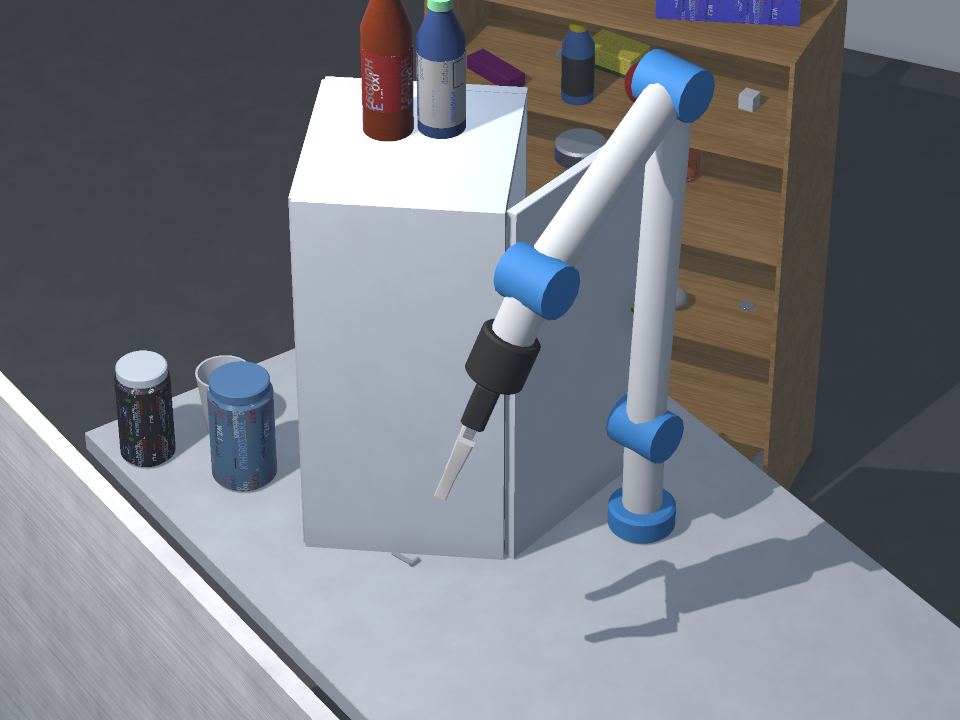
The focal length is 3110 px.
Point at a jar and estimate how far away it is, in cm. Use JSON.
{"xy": [242, 426], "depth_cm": 385.0}
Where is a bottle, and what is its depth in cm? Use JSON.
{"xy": [441, 72], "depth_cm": 358.2}
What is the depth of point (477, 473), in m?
3.734
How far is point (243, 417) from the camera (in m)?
3.842
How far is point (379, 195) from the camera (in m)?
3.539
